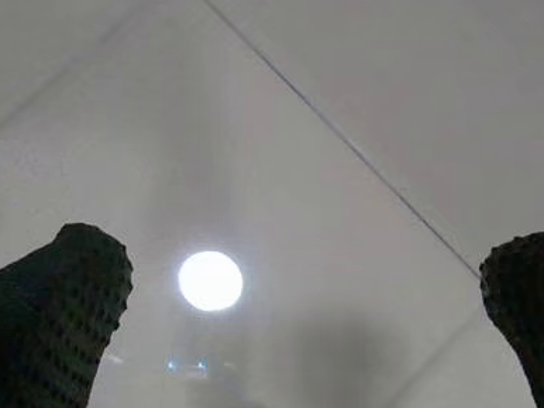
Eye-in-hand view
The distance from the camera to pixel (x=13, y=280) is 7.4 cm.
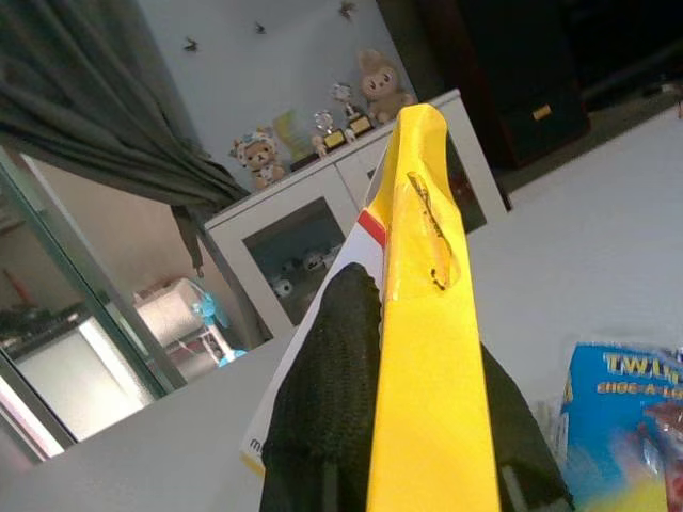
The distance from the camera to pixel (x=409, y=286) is 7.3 cm.
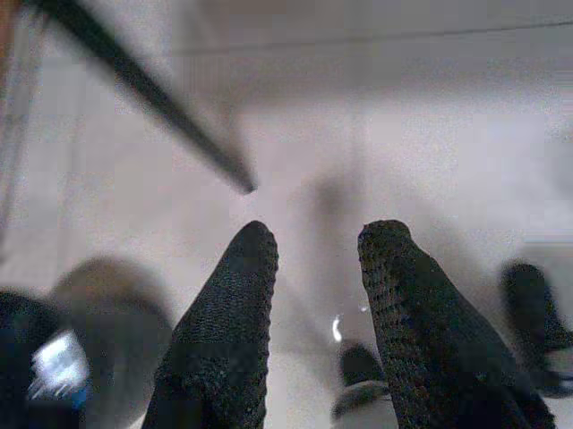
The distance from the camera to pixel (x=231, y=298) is 6.6 cm.
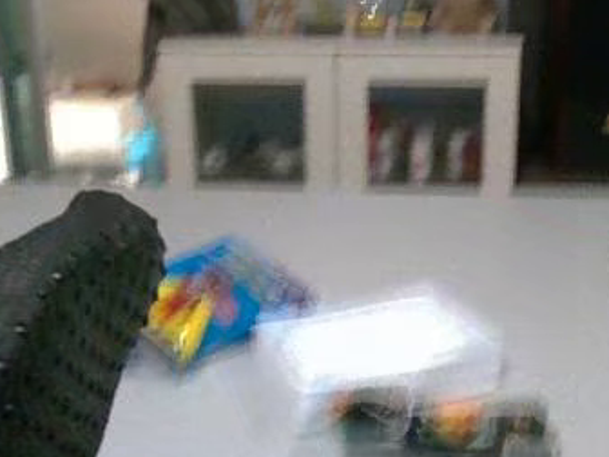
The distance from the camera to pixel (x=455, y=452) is 37.3 cm.
